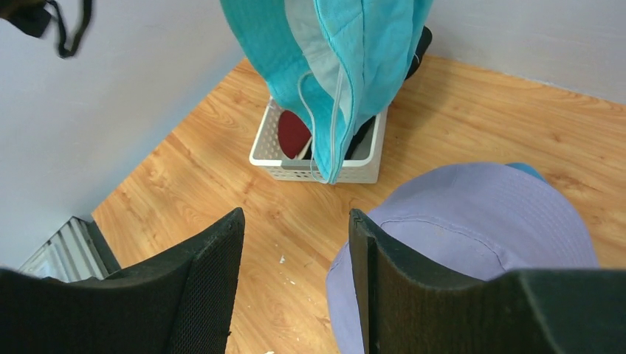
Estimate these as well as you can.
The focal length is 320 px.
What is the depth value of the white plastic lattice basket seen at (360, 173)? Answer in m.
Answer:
0.489 meters.
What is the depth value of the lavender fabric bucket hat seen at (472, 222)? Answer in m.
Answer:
0.210 meters.
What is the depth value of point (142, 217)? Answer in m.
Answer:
0.677 meters.
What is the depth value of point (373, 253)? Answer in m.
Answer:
0.094 meters.
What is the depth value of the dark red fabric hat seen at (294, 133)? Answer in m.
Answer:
0.546 meters.
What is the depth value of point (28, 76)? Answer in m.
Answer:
0.584 meters.
